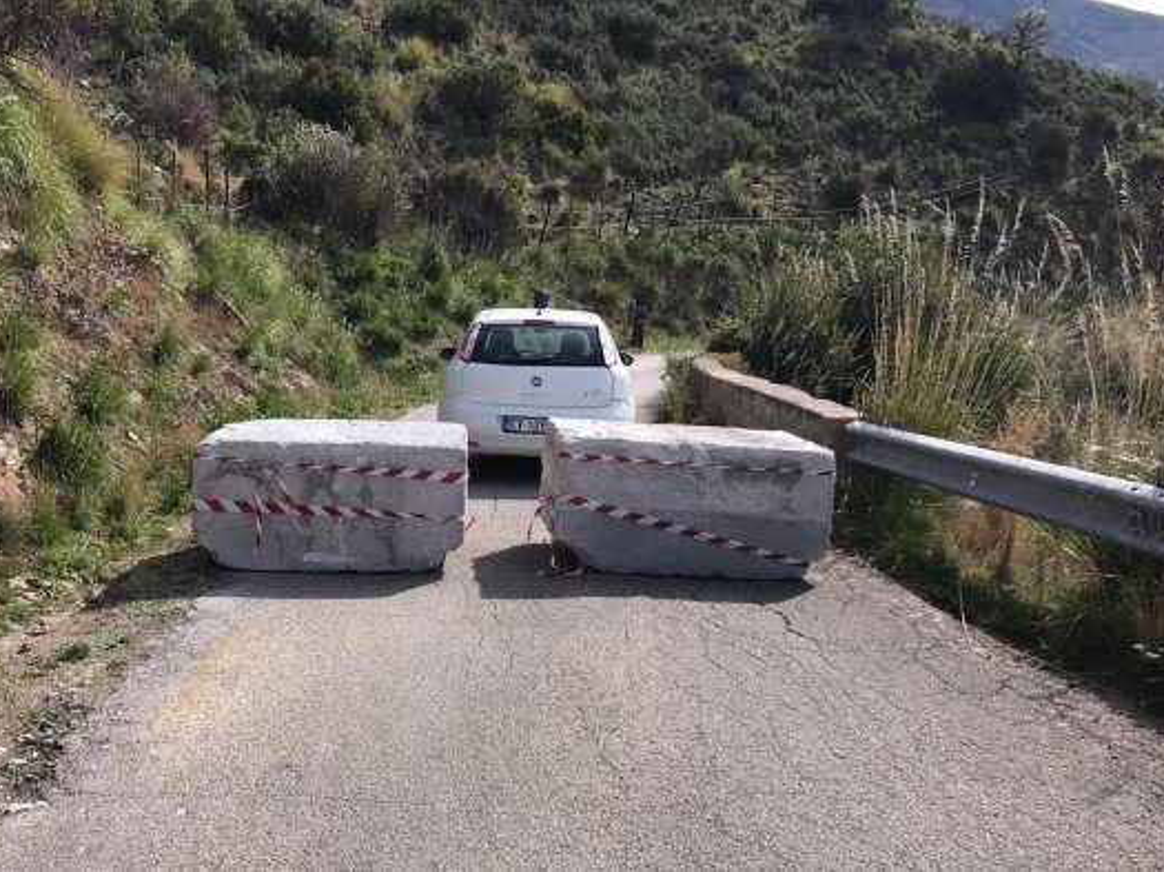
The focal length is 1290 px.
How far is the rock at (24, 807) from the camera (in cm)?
457.8
